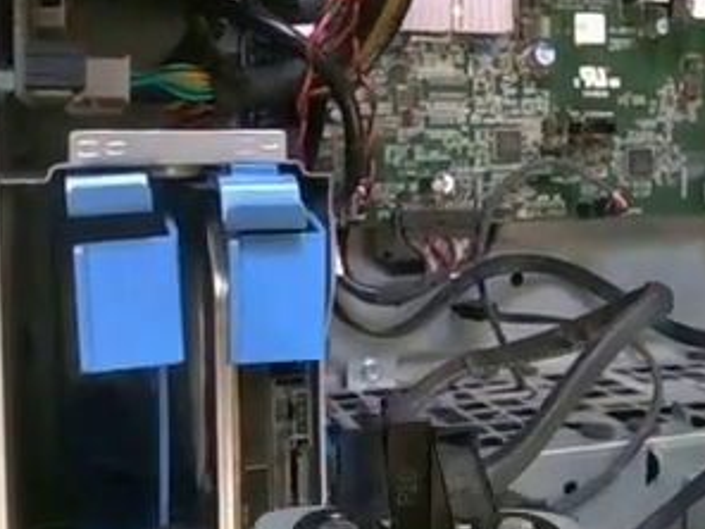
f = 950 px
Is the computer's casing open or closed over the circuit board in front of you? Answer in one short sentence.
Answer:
The casing is open, leaving the circuit board exposed.
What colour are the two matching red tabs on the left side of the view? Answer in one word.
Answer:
Blue
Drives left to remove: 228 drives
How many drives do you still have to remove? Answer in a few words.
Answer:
228 drives
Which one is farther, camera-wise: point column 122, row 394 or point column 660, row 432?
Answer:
point column 660, row 432
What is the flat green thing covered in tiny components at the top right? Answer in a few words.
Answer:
A circuit board
